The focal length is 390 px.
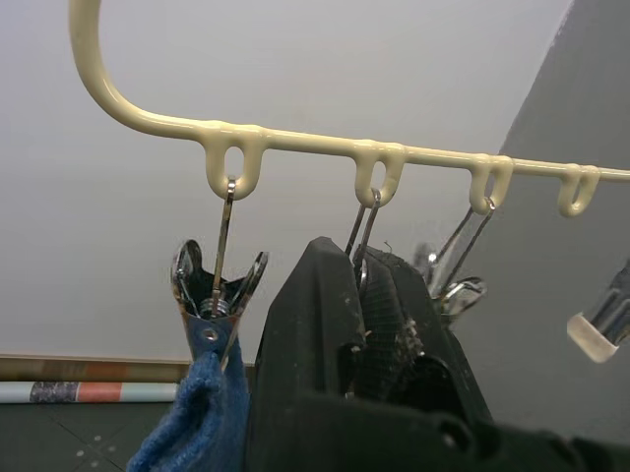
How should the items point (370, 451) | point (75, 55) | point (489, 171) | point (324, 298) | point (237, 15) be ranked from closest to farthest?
point (370, 451), point (324, 298), point (75, 55), point (489, 171), point (237, 15)

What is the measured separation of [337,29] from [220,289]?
61.5 centimetres

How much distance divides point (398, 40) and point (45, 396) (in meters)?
1.088

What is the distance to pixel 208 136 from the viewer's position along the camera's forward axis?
11.6 centimetres

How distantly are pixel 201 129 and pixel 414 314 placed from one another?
0.083 m

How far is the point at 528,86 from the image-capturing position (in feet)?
2.582

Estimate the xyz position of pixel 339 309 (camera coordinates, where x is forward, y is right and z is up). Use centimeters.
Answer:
(6.9, 0.5, -1.3)

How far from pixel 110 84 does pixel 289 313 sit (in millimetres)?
88

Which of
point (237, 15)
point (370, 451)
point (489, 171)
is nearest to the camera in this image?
point (370, 451)

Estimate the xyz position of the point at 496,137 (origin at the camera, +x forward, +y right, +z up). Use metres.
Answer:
(0.822, 0.401, 0.209)

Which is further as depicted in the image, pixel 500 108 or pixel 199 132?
pixel 500 108

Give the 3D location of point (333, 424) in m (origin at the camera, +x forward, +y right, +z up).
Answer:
(0.052, 0.003, -0.026)

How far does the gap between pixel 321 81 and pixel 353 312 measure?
0.674 m

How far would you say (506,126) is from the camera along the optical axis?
32.13 inches

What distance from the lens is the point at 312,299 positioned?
0.071m

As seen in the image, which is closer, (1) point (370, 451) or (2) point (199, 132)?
(1) point (370, 451)

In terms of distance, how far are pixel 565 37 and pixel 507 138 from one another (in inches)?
8.34

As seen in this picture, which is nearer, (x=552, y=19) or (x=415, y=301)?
(x=415, y=301)

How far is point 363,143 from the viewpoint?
12.9 cm

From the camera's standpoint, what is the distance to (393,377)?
64 millimetres

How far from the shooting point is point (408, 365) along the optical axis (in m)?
0.063

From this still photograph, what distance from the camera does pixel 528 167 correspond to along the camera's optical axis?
16.6 cm

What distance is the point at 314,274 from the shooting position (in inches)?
3.02
